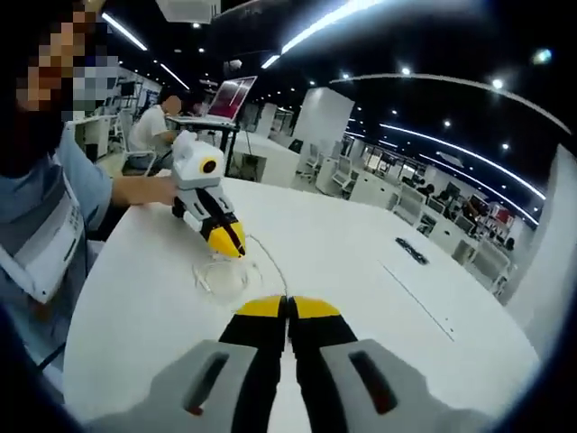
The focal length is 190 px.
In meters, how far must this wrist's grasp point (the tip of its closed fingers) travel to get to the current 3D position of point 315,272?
0.226

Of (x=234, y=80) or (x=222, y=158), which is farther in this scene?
(x=234, y=80)

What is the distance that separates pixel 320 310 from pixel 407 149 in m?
6.562

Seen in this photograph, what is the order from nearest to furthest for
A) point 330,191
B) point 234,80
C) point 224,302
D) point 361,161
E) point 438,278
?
point 224,302, point 438,278, point 234,80, point 330,191, point 361,161

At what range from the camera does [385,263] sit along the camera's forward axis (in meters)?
0.452

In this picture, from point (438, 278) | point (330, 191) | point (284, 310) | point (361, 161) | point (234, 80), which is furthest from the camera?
point (361, 161)

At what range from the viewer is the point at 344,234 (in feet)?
1.794

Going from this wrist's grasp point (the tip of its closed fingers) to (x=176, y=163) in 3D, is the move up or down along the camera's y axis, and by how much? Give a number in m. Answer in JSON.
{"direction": "up", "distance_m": 0.138}

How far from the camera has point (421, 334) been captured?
236 mm

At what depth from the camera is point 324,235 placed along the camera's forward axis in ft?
1.636

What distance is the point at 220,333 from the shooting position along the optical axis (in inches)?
7.15

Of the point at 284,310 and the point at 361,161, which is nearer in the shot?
the point at 284,310

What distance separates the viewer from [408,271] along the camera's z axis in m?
0.444

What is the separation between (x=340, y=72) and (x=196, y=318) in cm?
493.4

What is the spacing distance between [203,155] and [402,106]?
522.4cm

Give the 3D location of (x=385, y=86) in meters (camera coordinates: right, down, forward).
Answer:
(2.187, -2.892, 3.123)

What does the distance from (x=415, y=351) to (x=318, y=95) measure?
17.675 feet

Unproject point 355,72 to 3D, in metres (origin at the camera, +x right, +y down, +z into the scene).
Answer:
(1.499, -3.146, 3.135)

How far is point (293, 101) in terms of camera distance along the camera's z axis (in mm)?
5166

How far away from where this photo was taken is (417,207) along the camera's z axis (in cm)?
205.8

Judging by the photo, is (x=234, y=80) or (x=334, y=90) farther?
(x=334, y=90)

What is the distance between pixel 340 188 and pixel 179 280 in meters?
3.566

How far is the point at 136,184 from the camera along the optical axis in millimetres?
309

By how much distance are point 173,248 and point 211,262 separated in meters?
0.071

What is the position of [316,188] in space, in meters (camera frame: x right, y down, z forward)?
(0.640, -0.597, 4.111)

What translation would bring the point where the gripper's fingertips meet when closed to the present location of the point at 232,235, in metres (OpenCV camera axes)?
(-0.093, -0.025, 0.143)

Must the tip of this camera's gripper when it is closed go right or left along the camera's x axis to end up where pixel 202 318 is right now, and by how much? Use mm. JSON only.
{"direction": "left", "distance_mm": 114}
